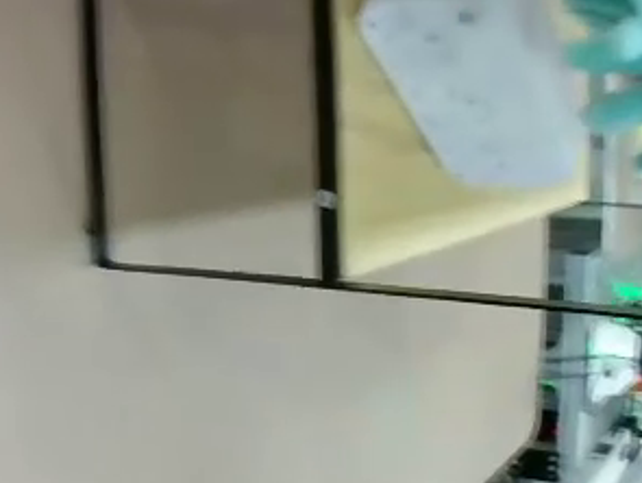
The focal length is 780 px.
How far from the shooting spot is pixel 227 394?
0.69m

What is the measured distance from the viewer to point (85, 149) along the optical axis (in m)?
0.48

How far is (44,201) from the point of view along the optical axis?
1.473ft

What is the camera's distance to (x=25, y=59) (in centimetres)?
42.6

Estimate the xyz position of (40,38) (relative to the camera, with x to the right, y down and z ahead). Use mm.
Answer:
(-164, -125, 439)

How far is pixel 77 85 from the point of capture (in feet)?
1.55

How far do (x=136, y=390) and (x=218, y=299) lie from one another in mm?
139

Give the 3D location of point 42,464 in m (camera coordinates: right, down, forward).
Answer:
(-0.171, 0.134, 0.445)

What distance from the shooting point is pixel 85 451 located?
1.608ft

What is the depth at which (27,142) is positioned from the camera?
43.2 centimetres

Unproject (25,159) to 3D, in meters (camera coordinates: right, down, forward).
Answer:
(-0.170, -0.050, 0.432)

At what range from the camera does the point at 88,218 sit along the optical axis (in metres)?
0.49

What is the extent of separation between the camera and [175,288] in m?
0.60
